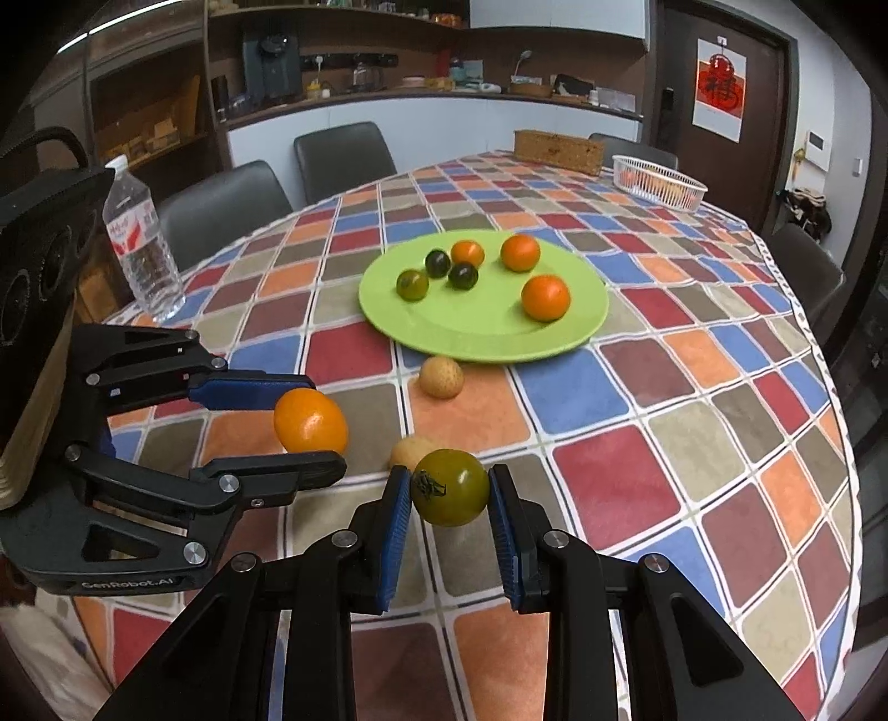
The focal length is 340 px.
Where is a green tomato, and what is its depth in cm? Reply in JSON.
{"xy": [451, 487], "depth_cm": 10.4}
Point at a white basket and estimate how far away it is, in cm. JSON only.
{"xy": [658, 182], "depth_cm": 56.7}
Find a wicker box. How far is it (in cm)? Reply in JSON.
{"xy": [558, 151], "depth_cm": 76.0}
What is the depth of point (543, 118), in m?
1.474
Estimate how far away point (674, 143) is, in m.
1.410
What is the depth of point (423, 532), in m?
0.162
